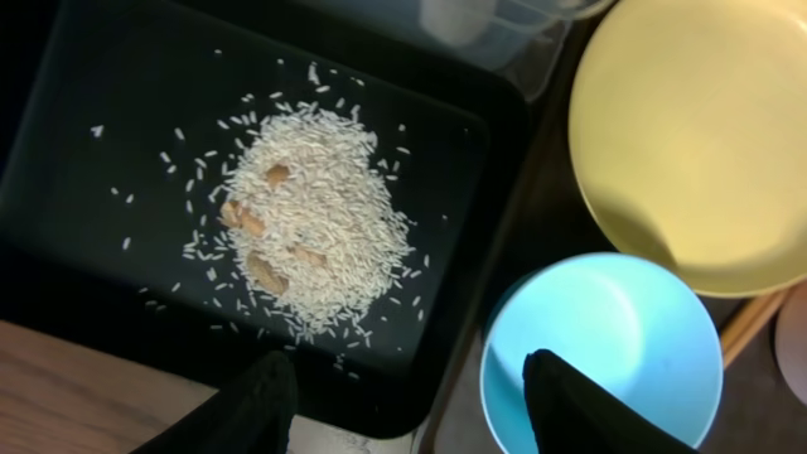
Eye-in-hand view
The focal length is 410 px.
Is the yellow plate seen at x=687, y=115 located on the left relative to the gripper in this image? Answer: No.
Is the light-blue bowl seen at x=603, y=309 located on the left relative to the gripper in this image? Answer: No.
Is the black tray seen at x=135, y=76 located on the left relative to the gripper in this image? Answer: Yes.
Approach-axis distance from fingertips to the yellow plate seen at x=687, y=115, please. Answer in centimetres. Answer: About 17 cm.
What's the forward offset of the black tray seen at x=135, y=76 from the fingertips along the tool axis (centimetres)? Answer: About 17 cm.
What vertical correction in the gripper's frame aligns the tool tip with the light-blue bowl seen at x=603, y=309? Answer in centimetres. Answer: 8 cm down.
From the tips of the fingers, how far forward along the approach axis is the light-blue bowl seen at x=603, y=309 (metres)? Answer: About 0.12 m.
